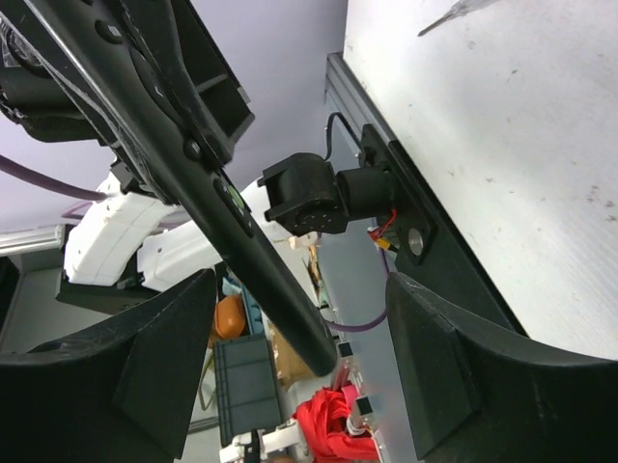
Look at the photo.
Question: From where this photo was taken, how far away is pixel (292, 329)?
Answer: ~133 mm

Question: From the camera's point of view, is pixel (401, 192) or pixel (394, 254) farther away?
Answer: pixel (394, 254)

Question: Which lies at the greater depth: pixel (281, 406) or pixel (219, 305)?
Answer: pixel (219, 305)

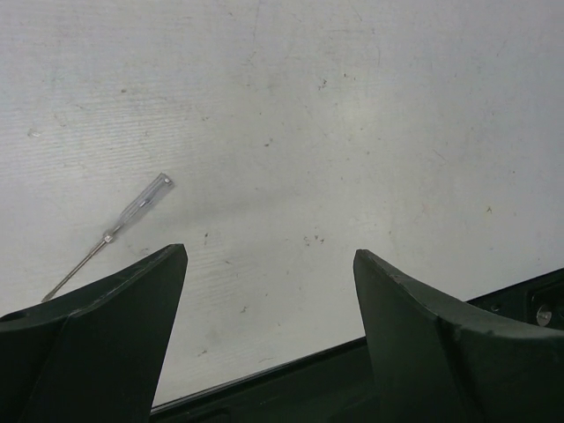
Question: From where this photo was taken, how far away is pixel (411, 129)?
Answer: ~370 mm

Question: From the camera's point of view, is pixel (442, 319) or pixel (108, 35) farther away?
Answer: pixel (108, 35)

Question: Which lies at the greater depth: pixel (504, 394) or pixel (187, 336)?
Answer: pixel (187, 336)

